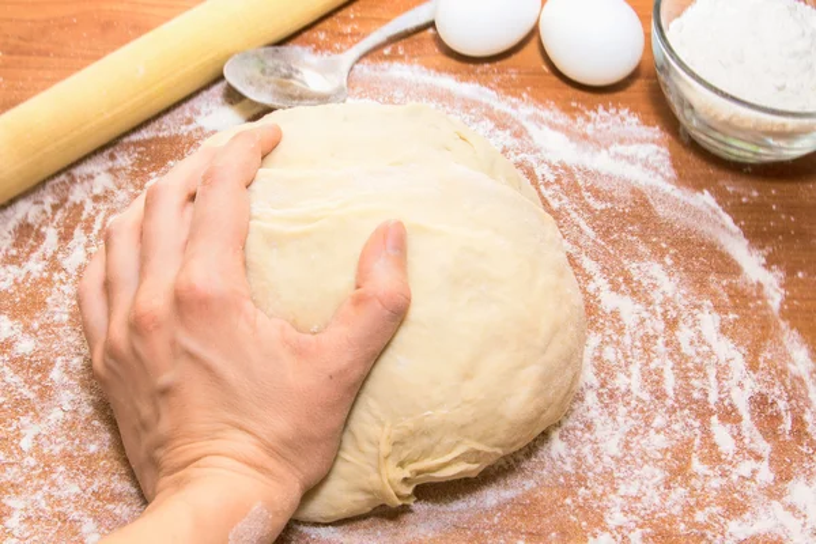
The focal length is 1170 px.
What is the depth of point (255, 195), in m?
0.62
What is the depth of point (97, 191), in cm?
75.7
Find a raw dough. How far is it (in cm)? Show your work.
Position in the image: (460, 293)
Edges: (350, 109), (484, 464)
Span in pixels = √((484 − 350)² + (464 − 109)²) = 379 px
True span ≈ 19.5 cm
Depth = focal length × true span ÷ span in pixels = 1170 × 19.5 ÷ 379 = 60.2 cm
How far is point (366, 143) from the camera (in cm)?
63.9
